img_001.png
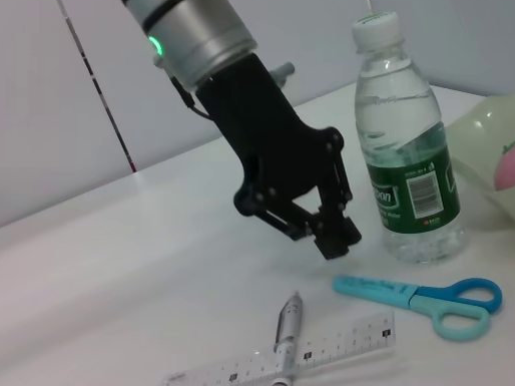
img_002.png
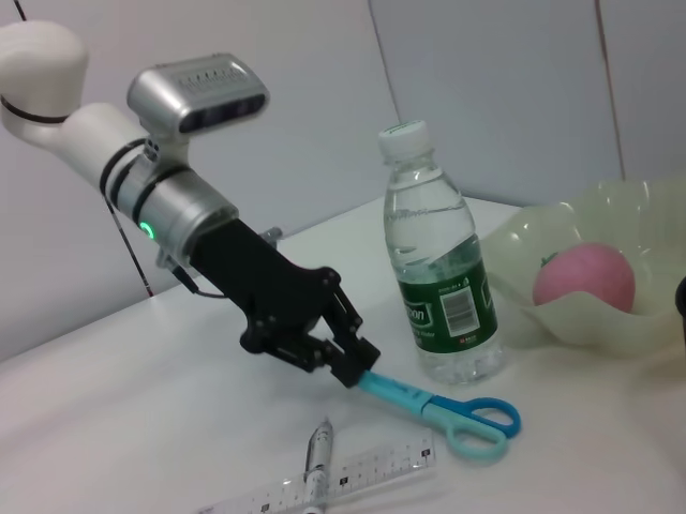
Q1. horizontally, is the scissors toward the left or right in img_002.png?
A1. right

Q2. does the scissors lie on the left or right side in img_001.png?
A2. right

